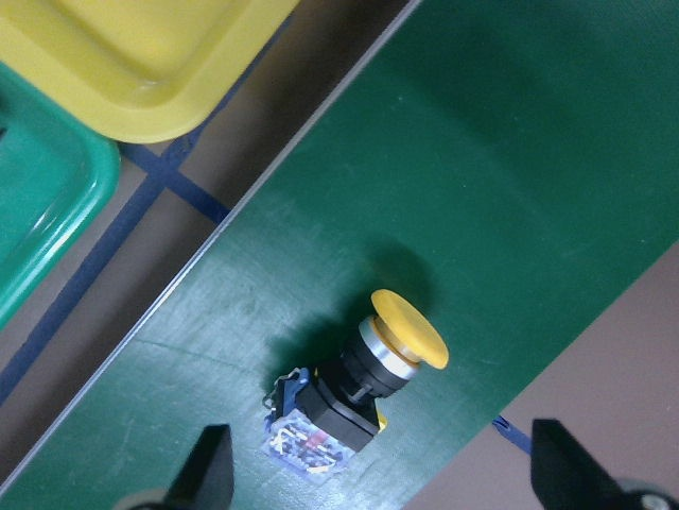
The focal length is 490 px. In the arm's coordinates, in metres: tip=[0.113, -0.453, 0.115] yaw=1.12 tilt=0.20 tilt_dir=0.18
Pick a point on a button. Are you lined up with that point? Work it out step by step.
Button: pixel (355, 381)
Where the gripper would land: (361, 380)
Gap right in the picture ≈ -0.003 m
Gap up in the picture ≈ -0.001 m
Picture right, in the arm's axes = (cos(yaw), sin(yaw)) = (cos(1.12), sin(1.12)) = (0.436, 0.900)
Picture up, in the arm's axes = (-sin(yaw), cos(yaw)) = (-0.900, 0.436)
Move = gap right * picture right + gap up * picture up = -0.003 * (0.436, 0.900) + (-0.001) * (-0.900, 0.436) = (0.000, -0.003) m
Target = tip + move = (0.113, -0.453) + (0.000, -0.003) = (0.113, -0.456) m
Distance to move = sqrt(0.000^2 + (-0.003)^2) = 0.003 m
Lined up (within 0.02 m)? 0.003 < 0.02, so yes
